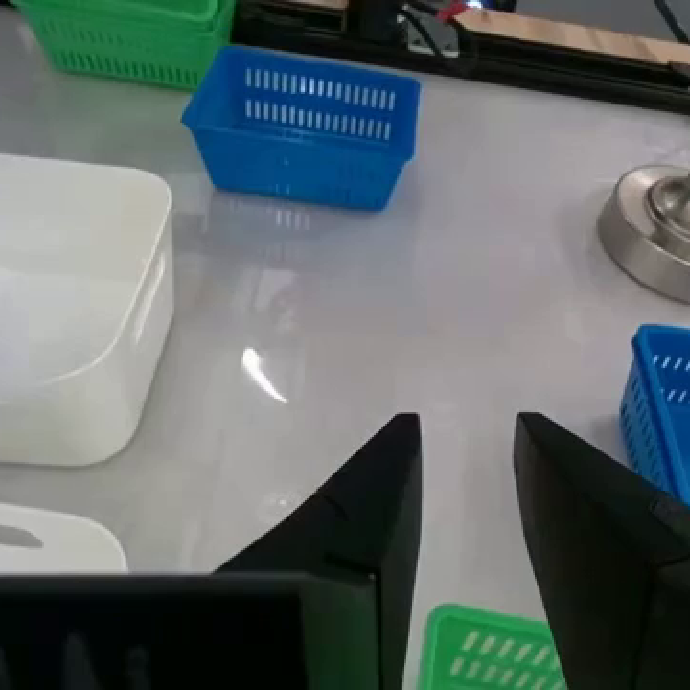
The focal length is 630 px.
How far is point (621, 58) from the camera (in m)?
0.693
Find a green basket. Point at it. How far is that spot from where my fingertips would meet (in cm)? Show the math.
Where the fingertips would meet: at (487, 452), depth ≈ 10.9 cm
Green basket: at (114, 45), depth ≈ 49.9 cm
Ahead = object depth − fingertip depth = 49.9 − 10.9 = 39.0 cm
Right of the fingertips ≈ -26.1 cm
Down from the fingertips ≈ -26.0 cm
Straight-line distance = √(ahead² + right² + down²) = √(39.0² + (-26.1)² + (-26.0)²) = 53.6 cm
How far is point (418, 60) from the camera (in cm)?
61.9
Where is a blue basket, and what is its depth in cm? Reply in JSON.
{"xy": [301, 123], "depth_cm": 51.8}
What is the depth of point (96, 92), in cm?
51.2
